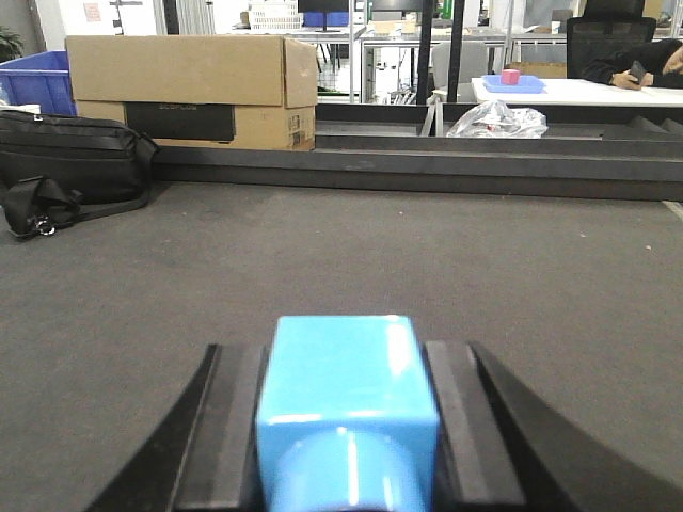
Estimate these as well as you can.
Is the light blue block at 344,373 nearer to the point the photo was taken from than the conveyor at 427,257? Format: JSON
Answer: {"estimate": true}
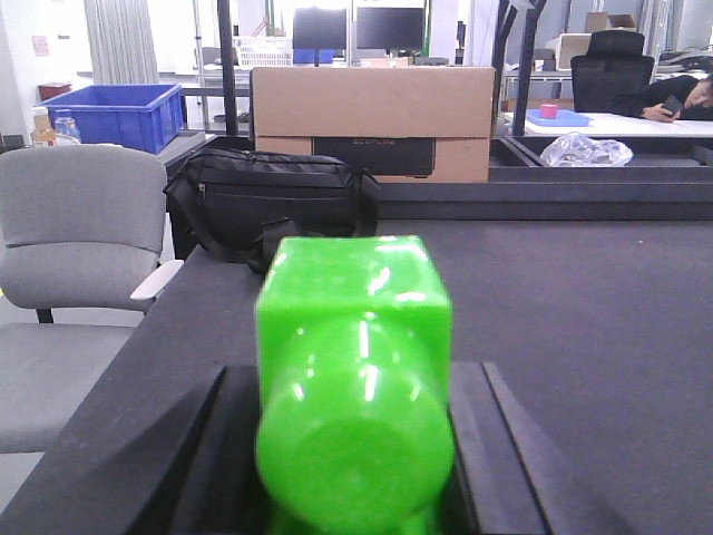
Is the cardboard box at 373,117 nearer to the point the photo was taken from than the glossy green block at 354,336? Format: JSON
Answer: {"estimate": false}
